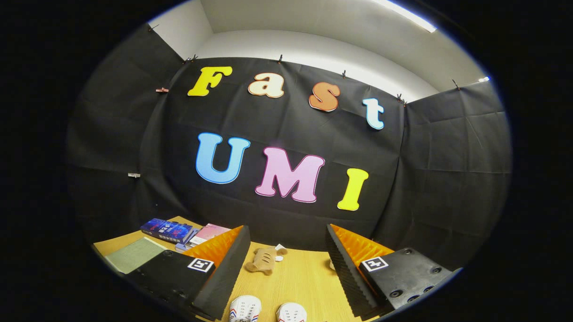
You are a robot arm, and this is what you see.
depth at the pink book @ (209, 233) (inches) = 23.3
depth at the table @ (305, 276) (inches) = 18.2
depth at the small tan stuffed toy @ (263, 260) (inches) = 20.1
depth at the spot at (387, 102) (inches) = 36.5
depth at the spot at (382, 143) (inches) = 35.1
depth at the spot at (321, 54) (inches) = 41.2
